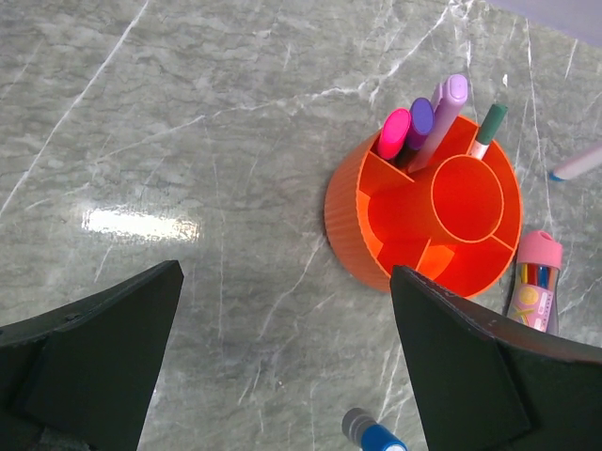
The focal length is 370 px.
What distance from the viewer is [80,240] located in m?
0.278

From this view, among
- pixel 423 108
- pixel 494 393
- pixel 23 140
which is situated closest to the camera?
pixel 494 393

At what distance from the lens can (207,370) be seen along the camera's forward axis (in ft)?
0.997

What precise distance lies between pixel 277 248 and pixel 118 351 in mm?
233

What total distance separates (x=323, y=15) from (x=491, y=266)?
0.282 meters

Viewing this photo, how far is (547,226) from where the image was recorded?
1.477 feet

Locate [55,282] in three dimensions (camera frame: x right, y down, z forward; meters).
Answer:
(-0.181, 0.040, 0.271)

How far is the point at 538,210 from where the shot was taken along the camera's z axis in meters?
0.446

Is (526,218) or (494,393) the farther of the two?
(526,218)

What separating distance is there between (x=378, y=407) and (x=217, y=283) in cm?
19.9

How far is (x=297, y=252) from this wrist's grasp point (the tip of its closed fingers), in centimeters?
18.8

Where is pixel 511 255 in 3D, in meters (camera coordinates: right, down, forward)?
(0.169, 0.022, 0.291)

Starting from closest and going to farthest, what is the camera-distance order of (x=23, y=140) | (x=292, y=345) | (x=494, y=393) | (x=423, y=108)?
1. (x=494, y=393)
2. (x=423, y=108)
3. (x=23, y=140)
4. (x=292, y=345)

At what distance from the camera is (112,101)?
0.290m

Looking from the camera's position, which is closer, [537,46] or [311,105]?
[311,105]

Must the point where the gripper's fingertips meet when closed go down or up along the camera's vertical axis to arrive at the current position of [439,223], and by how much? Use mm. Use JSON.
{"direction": "up", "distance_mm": 21}

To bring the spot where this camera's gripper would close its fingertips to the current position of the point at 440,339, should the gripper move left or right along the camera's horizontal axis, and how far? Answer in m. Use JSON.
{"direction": "right", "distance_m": 0.043}

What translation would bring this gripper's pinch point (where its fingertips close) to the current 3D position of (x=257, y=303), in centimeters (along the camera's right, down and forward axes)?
(-3.1, 4.9, 17.2)

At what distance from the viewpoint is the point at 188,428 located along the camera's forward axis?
29.6 centimetres

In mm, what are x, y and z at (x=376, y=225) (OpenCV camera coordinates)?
(69, -2, 332)

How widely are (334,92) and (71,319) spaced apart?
12.83 inches

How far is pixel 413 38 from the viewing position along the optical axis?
0.396m

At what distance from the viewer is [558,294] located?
0.450 metres

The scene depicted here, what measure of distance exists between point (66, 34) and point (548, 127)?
528 millimetres

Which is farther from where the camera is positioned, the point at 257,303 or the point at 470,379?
the point at 257,303

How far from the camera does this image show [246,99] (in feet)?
1.078

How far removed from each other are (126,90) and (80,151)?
2.41 inches
